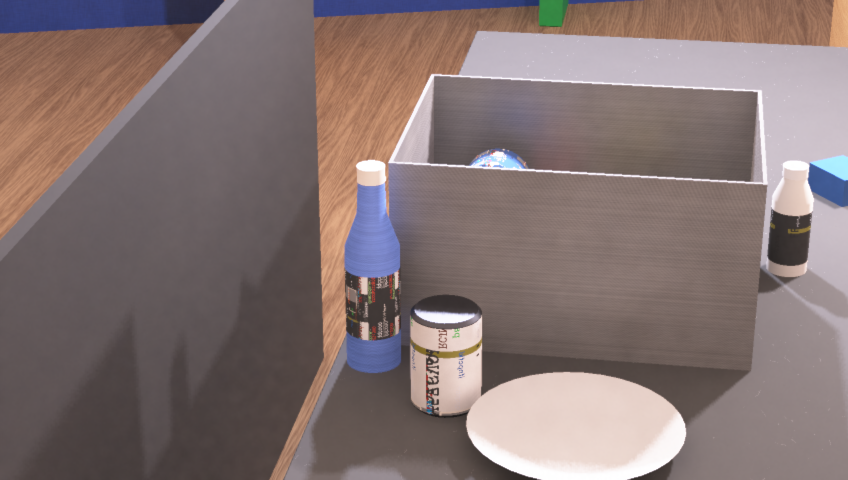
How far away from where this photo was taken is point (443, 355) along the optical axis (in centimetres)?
172.6

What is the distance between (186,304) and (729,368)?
2.716ft

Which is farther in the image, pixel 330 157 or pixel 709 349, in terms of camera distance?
pixel 330 157

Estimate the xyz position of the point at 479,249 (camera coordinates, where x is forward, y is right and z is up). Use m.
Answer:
(1.844, 0.060, -0.010)

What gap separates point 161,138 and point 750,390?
2.739 ft

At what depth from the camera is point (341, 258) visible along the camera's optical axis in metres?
3.751

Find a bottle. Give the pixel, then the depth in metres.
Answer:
(372, 278), 1.802 metres

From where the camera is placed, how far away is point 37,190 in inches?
161.92

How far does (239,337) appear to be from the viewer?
2653mm

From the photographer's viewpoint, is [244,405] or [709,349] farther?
[244,405]

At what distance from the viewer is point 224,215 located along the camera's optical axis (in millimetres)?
2519

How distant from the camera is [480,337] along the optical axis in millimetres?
1747

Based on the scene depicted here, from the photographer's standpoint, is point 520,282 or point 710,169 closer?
point 520,282

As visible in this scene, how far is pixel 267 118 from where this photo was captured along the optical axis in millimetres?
2746

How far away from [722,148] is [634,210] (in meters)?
0.313

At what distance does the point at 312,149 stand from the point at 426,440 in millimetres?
1446

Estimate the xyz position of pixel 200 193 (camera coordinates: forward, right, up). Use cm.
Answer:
(238.3, -31.4, 6.5)

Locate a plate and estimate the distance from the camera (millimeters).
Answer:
[575, 427], 1734 millimeters

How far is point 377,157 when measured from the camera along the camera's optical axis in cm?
430.8
